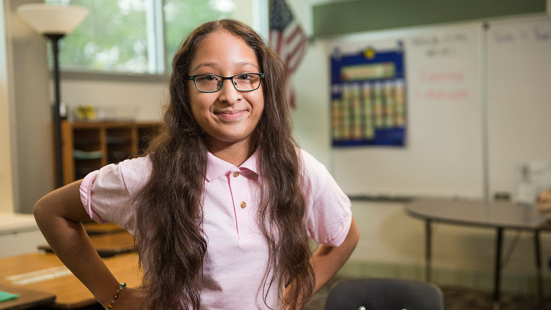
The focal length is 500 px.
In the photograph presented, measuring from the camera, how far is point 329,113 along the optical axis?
4.75m

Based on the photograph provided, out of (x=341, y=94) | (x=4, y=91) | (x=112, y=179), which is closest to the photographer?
(x=112, y=179)

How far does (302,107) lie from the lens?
480 cm

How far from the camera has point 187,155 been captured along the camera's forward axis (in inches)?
41.5

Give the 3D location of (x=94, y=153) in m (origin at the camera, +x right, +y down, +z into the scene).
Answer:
(-1.29, -0.01, 3.54)

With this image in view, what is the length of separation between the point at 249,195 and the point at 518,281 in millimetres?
3631

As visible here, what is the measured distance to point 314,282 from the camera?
3.91ft

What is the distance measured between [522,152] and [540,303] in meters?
1.17

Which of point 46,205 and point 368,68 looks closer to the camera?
point 46,205

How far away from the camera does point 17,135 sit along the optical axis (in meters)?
3.09

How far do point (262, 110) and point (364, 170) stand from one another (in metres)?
3.67

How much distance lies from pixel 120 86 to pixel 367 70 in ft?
7.17

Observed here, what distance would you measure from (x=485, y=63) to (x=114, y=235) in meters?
3.18

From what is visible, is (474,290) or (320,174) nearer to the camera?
(320,174)

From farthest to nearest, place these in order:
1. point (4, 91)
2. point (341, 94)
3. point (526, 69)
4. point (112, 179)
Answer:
1. point (341, 94)
2. point (526, 69)
3. point (4, 91)
4. point (112, 179)

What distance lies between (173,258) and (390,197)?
3.76 meters

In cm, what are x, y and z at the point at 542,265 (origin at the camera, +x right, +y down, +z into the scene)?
(207, 86, 385)

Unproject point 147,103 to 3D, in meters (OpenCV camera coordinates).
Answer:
(-1.12, -0.45, 4.36)

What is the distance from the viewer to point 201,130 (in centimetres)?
108

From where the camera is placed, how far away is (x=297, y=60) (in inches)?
173

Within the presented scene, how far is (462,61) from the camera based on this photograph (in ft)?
13.6

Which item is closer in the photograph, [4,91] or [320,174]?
[320,174]

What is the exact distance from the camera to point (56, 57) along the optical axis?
3.10 metres
